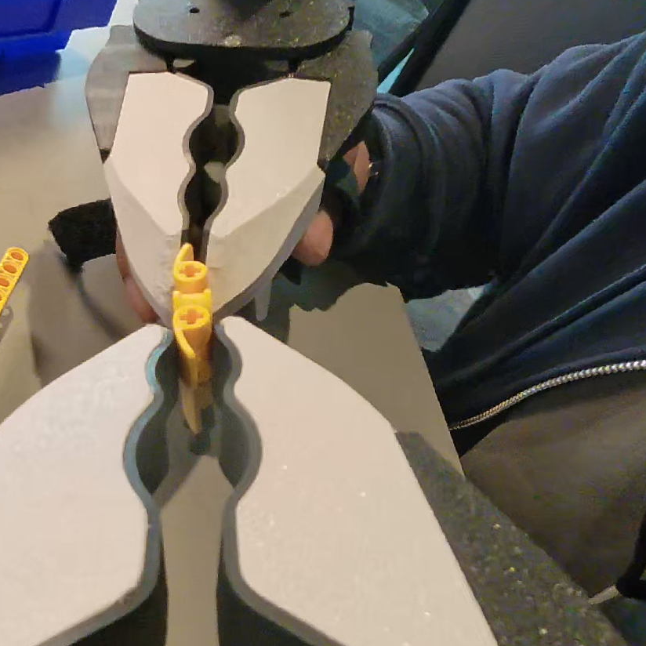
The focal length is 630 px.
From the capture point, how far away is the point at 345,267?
1.341 feet

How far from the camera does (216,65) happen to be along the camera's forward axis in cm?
21.0

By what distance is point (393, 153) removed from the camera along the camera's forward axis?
1.216 ft

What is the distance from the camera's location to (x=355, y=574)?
7.3 centimetres

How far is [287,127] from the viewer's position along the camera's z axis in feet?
0.616

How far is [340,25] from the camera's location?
0.218 metres

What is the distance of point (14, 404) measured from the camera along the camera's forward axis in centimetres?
18.9

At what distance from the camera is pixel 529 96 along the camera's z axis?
0.441m

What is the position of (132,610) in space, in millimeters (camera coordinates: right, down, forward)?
(-21, 32, 64)

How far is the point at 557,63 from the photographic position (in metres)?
0.440
